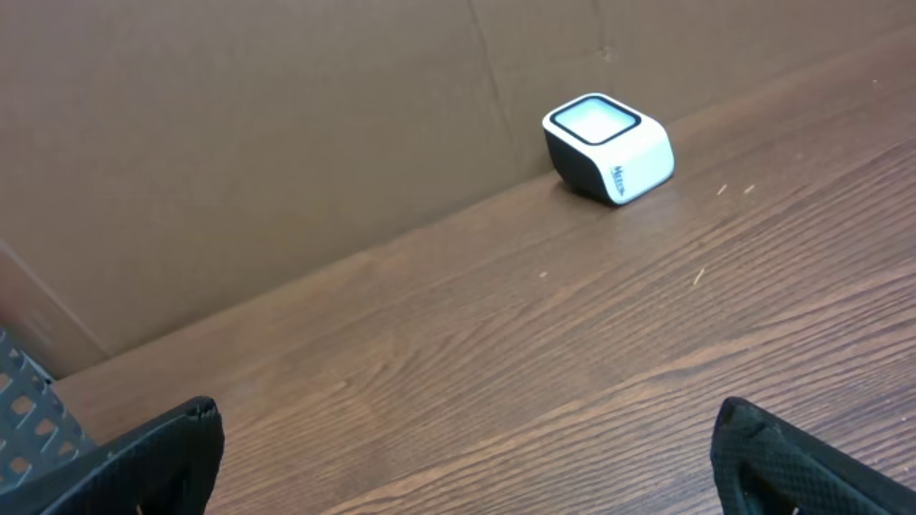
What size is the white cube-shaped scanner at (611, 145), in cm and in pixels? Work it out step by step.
Actual size ≈ 11.6 cm
Edge pixels: (559, 172), (657, 123)
Size in pixels = √((657 − 559)² + (172 − 123)²) = 110 px
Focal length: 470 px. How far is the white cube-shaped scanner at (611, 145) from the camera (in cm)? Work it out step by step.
Distance from the camera = focal length × actual size / size in pixels = 470 × 11.6 / 110 = 49.6 cm
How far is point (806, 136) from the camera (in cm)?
47.3
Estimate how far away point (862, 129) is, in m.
0.449
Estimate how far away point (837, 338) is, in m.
0.272
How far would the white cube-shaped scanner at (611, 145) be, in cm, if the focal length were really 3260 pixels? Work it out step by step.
Distance from the camera = focal length × actual size / size in pixels = 3260 × 11.6 / 110 = 343.8 cm
